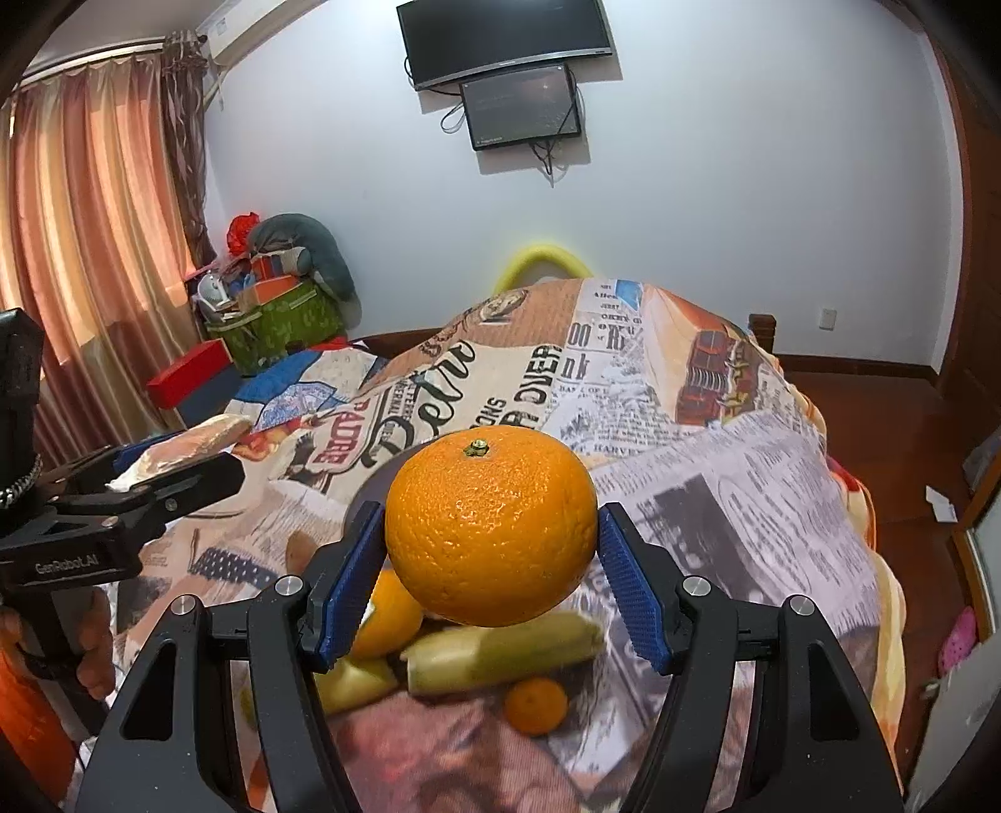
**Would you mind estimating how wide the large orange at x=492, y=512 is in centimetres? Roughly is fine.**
6

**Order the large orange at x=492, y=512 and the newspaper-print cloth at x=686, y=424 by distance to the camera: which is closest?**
large orange

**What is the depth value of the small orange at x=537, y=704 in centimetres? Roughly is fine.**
16

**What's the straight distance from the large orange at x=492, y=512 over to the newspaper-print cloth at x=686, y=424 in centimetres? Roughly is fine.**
35

